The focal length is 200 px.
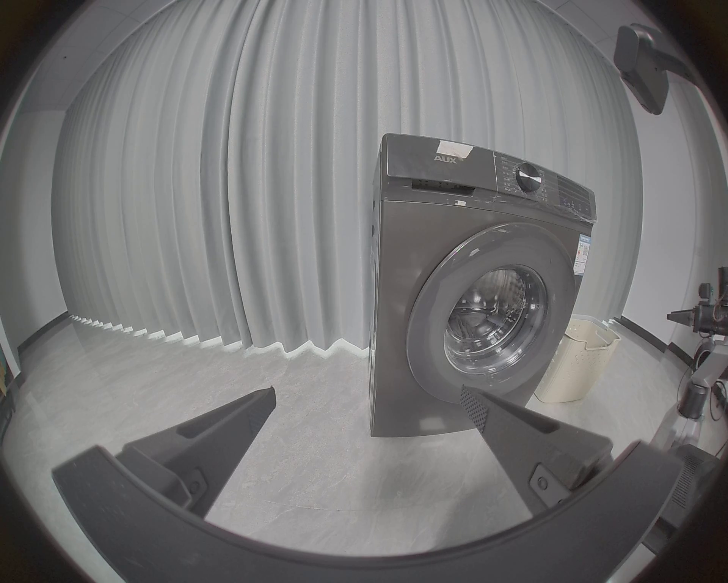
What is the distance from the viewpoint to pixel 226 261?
0.80 m

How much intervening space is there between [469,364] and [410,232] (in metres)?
0.40

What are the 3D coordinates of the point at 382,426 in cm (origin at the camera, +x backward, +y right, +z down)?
(-54.6, 6.1, 42.8)

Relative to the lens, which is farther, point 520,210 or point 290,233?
point 290,233

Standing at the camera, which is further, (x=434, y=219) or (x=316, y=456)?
(x=316, y=456)

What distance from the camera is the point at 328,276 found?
36.31 inches

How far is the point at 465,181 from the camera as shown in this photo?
0.30 meters

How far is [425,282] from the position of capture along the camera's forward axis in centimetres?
36.7

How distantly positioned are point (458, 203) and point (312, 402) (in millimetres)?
827

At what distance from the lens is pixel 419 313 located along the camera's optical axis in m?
0.38

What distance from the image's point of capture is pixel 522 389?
50.6 centimetres

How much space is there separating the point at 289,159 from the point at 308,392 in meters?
1.02

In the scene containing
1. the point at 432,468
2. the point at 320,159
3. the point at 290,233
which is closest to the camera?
the point at 432,468

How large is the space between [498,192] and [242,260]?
3.238ft

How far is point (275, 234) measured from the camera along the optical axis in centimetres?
81.8

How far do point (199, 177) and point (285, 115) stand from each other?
0.49 metres

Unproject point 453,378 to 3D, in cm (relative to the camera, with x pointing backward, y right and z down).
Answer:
(-47.2, 24.1, 23.5)

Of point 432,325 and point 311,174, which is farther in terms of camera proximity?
point 311,174

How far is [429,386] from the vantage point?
1.535 feet

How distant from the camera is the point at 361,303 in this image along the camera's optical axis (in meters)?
0.94

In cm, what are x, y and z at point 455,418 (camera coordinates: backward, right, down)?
(-53.9, 30.2, 41.6)

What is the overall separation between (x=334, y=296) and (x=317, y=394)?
0.46 metres

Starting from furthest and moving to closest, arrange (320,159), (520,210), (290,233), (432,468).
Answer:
1. (290,233)
2. (320,159)
3. (432,468)
4. (520,210)
